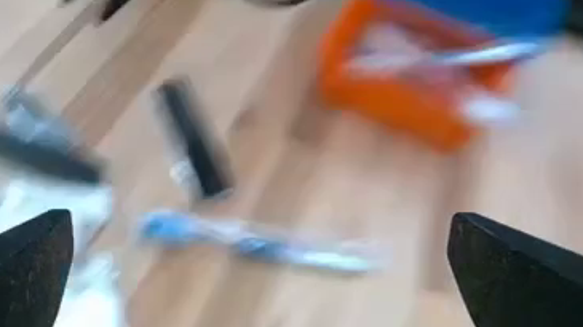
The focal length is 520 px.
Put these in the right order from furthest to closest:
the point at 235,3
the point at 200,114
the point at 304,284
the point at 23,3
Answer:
1. the point at 235,3
2. the point at 23,3
3. the point at 200,114
4. the point at 304,284

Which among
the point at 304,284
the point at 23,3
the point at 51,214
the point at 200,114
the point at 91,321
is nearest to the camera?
the point at 51,214

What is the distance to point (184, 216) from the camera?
1.256ft

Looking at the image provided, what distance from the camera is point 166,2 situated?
525 millimetres

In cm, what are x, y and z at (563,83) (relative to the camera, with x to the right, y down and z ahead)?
(27.1, -8.2, 56.6)

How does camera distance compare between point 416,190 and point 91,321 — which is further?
point 416,190

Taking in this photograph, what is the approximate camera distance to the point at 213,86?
0.47 metres

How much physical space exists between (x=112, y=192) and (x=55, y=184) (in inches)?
1.69

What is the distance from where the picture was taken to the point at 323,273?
0.38 meters

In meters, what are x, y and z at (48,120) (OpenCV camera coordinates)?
(-0.199, -0.035, 0.403)

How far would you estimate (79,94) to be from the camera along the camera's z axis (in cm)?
42.9

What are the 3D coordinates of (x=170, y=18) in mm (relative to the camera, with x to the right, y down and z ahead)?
(-123, -147, 510)

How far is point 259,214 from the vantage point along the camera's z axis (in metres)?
0.40

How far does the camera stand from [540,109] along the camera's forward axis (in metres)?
0.54

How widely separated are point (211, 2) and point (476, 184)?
31.1cm

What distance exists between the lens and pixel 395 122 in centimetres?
46.3

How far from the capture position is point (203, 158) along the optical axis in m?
0.42

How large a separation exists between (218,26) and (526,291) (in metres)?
0.47

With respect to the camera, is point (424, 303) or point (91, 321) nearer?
point (91, 321)

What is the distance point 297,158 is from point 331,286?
0.366 ft

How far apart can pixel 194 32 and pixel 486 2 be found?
0.31 metres

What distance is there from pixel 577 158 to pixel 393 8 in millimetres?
211

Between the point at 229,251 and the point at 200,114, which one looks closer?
the point at 229,251
